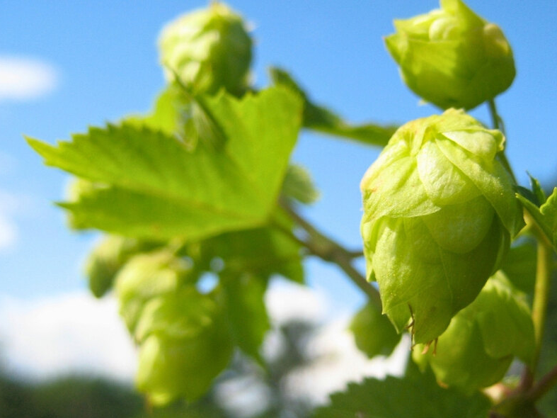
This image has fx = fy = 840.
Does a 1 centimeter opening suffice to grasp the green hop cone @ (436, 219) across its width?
No.
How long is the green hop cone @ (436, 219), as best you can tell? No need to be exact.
Approximately 3 centimeters.
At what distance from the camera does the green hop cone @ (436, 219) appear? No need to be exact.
Approximately 12 centimeters.
